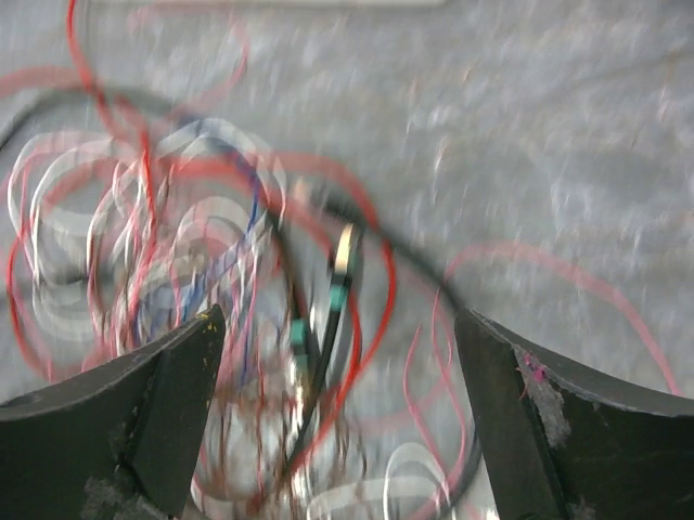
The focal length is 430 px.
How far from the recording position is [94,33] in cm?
32.3

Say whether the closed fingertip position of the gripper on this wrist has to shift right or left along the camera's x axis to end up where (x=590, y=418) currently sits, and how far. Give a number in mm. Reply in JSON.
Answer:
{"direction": "right", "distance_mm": 42}

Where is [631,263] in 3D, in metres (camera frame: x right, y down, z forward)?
(0.154, 0.001, 0.225)

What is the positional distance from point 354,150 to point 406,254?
7.4 cm

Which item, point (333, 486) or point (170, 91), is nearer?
point (333, 486)

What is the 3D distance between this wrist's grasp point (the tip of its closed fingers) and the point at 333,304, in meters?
0.091

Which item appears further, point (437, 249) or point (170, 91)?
point (170, 91)

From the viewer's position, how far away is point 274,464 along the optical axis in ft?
0.821

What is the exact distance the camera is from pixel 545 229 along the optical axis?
23.7cm

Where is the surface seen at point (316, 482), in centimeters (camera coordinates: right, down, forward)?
(-1.7, 12.9, 24.4)

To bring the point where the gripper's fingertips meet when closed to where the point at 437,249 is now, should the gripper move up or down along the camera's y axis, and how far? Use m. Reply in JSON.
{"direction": "up", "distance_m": 0.027}

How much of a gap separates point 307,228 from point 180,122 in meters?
0.123

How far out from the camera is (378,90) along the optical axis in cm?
26.7

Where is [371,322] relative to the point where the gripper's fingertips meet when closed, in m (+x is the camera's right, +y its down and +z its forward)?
(0.017, 0.016, 0.102)

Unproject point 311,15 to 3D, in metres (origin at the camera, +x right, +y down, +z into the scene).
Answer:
(-0.022, -0.165, 0.283)

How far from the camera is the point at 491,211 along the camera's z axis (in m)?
0.244

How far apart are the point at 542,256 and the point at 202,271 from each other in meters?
0.207

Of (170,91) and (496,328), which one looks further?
(170,91)

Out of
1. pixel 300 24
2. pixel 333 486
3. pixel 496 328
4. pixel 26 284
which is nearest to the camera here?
pixel 496 328

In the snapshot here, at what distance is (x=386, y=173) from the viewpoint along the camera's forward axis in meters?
0.260

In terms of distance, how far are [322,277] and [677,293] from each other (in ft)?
0.629

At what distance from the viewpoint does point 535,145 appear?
243mm

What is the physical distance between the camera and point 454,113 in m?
0.255

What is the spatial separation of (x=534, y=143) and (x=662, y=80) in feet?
0.244

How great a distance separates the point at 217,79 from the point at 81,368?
22.3cm

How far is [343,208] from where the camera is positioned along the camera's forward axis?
0.844 ft

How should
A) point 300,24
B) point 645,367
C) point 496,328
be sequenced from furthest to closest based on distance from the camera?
1. point 300,24
2. point 645,367
3. point 496,328
